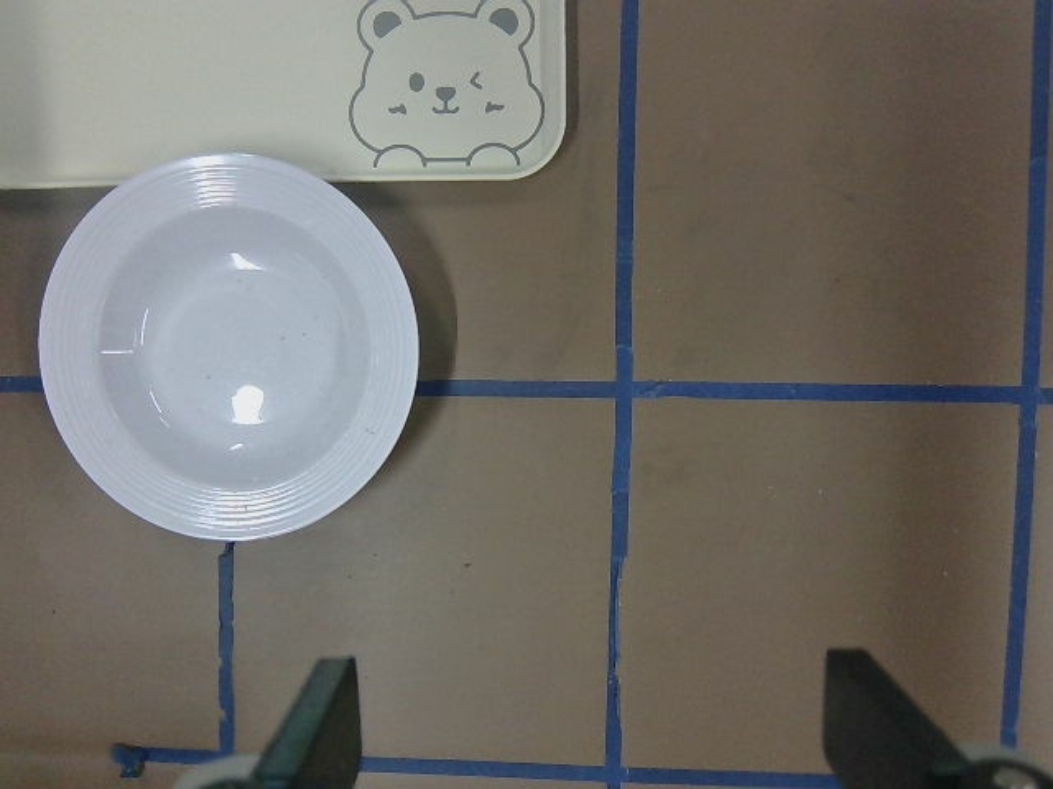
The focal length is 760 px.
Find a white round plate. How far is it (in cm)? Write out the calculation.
Location: (227, 321)
Edges: (228, 155), (228, 539)
Span in pixels = 539 - 155 = 384 px
True span ≈ 22.2 cm
Depth = focal length × true span / span in pixels = 760 × 22.2 / 384 = 43.9 cm
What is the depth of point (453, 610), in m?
0.472
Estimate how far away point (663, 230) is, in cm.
45.3
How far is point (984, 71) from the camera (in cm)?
43.9
